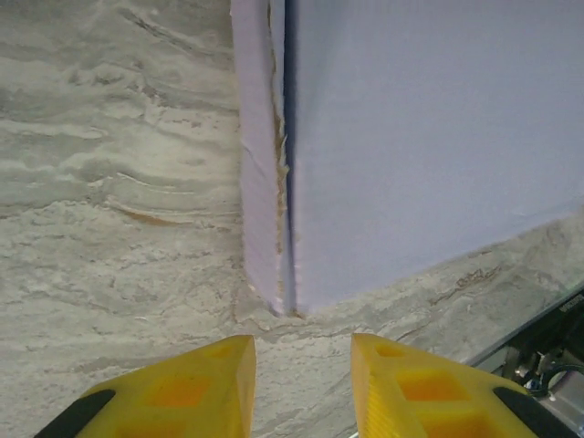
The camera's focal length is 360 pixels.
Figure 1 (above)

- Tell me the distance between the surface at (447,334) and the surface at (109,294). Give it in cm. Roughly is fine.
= 23
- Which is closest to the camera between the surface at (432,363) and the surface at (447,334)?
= surface at (432,363)
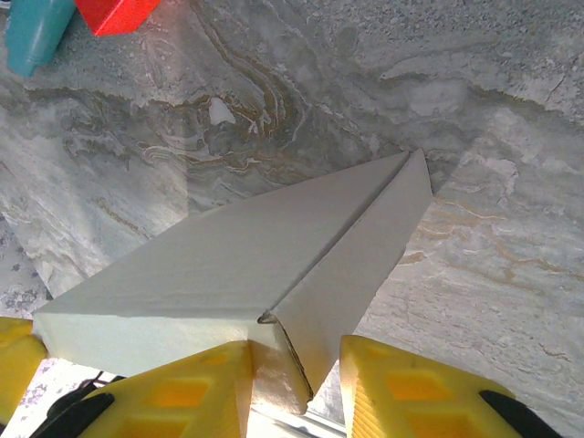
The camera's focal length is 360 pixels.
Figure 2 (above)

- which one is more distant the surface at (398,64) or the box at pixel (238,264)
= surface at (398,64)
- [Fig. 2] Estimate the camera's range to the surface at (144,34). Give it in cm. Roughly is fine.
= 23
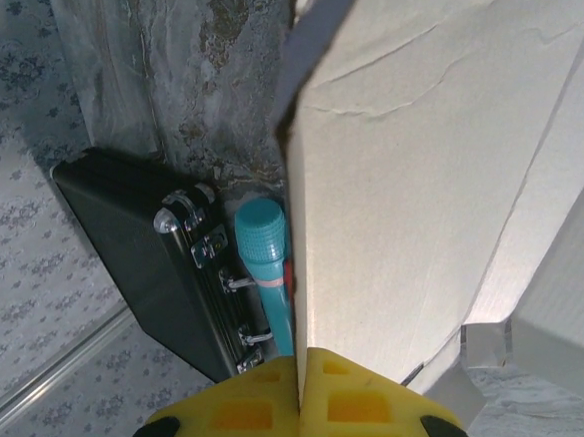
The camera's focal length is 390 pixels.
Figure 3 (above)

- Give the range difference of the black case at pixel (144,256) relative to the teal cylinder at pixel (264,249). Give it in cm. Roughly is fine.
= 9
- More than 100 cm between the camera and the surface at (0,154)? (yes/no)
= no
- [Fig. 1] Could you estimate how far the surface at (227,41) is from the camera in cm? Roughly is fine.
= 11
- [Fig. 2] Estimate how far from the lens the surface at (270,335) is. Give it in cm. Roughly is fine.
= 9
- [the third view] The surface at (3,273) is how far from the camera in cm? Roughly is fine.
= 53
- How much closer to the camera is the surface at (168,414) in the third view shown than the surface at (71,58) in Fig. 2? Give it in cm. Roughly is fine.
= 22
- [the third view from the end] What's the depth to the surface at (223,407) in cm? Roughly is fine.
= 6
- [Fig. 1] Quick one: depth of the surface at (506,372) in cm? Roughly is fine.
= 35
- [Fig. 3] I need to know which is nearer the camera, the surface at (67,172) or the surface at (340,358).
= surface at (340,358)
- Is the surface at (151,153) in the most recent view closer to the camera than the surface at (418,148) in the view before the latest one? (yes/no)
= no
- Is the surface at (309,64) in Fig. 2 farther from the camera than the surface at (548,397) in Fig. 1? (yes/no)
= no
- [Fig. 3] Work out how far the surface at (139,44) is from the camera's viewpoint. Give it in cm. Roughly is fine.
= 31
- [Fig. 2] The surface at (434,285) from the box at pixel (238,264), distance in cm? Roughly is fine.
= 13
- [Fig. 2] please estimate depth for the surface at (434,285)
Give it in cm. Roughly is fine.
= 21
